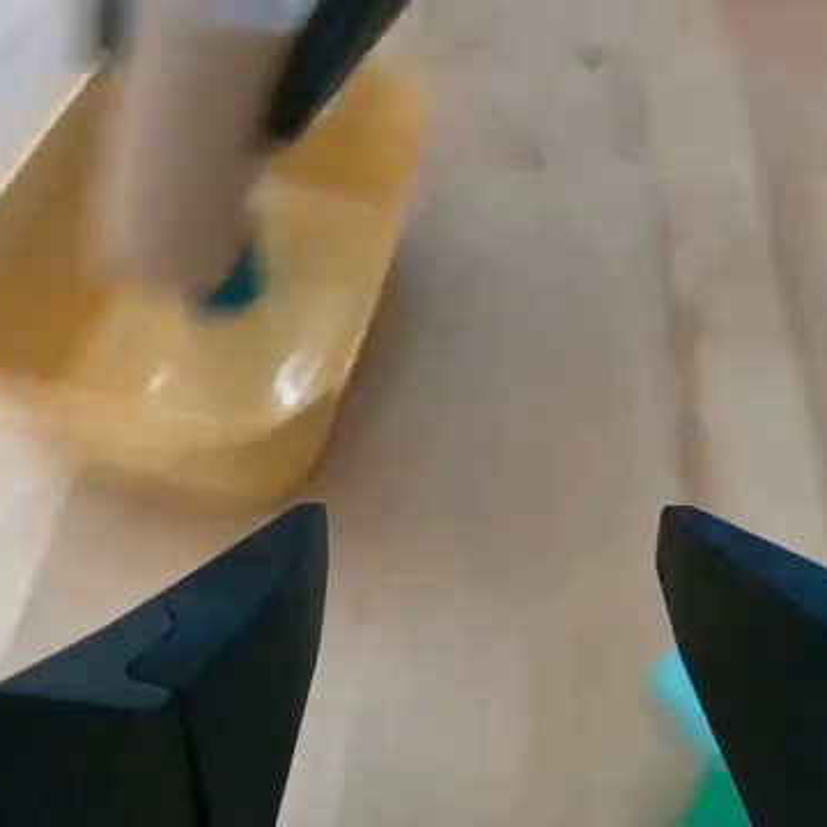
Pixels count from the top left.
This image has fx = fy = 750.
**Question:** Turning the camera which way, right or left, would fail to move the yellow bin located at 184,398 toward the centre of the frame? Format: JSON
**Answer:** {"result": "right"}

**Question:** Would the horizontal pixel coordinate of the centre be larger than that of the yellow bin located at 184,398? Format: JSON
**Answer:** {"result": "yes"}

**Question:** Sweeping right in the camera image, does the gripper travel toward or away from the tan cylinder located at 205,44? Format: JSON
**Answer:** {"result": "away from"}

